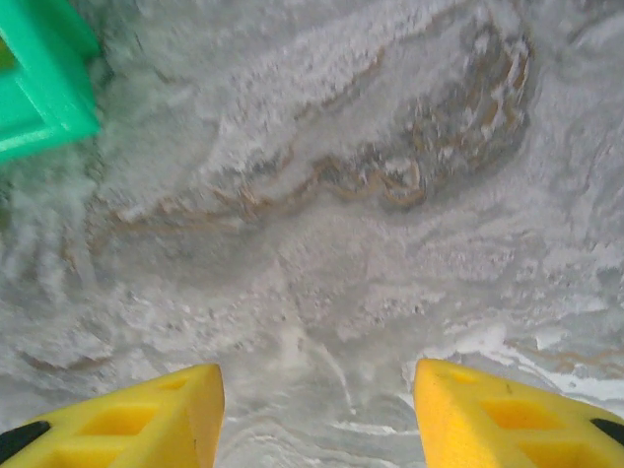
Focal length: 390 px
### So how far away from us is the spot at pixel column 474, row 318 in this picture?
16 cm.

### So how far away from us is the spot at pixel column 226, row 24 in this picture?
19 cm.

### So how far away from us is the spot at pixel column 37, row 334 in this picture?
17 cm.

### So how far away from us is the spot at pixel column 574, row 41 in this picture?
18 cm.

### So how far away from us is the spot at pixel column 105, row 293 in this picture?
17 cm.

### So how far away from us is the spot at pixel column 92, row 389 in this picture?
16 cm.

